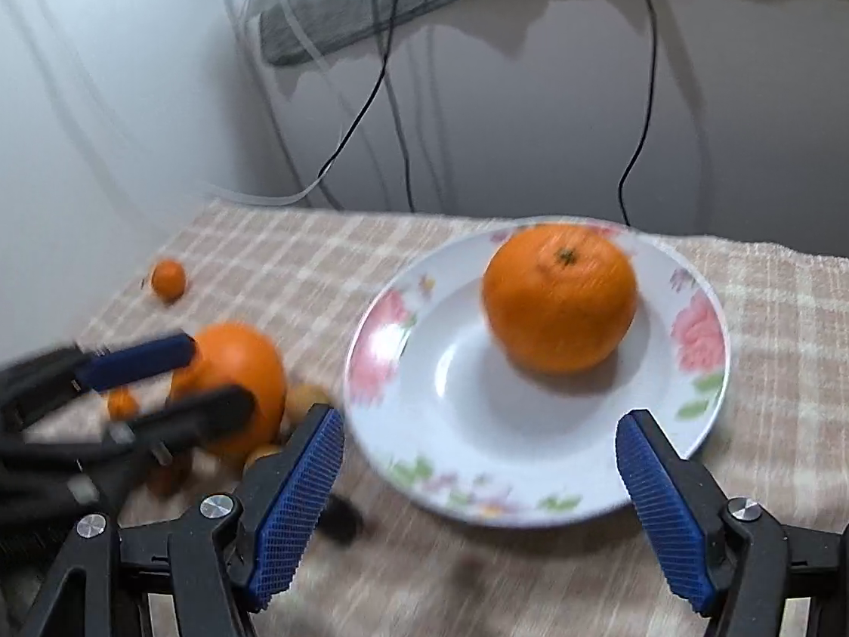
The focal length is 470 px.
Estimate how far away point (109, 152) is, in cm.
37.2
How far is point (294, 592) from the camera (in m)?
0.16
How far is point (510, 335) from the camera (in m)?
0.20
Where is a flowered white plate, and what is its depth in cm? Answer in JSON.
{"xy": [487, 442], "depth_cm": 20.3}
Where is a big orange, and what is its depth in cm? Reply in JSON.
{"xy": [558, 289], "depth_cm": 19.2}
